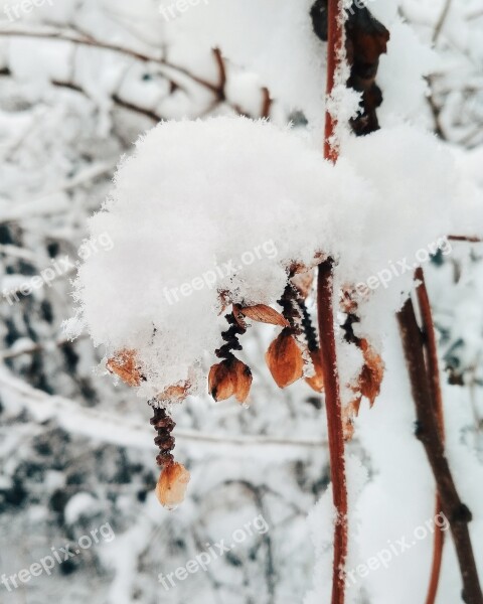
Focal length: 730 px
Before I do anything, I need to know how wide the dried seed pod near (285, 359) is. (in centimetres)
0.7 centimetres

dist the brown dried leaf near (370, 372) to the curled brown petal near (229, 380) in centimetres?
4.4 centimetres

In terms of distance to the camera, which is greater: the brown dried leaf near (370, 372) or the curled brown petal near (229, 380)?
the brown dried leaf

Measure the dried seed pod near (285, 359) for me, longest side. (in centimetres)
1.1 centimetres

